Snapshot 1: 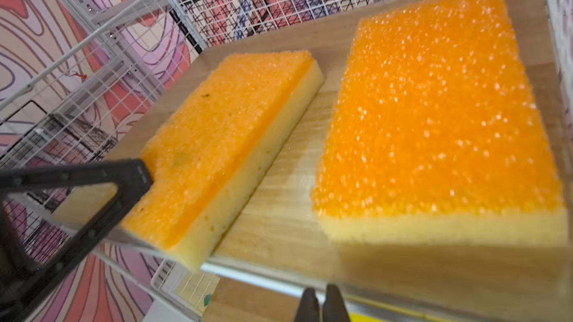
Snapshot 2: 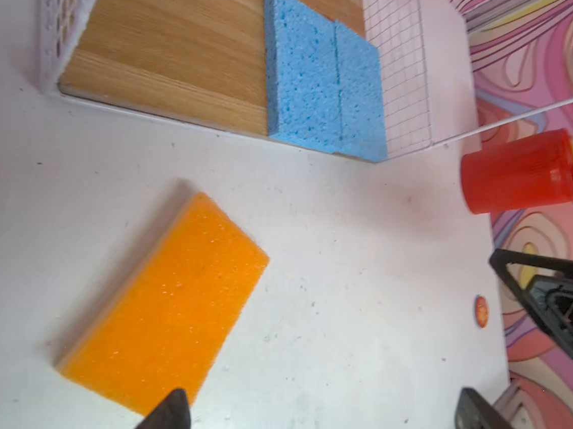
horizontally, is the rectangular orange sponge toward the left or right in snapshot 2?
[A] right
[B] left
B
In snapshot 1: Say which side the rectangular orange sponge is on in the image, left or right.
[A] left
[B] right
B
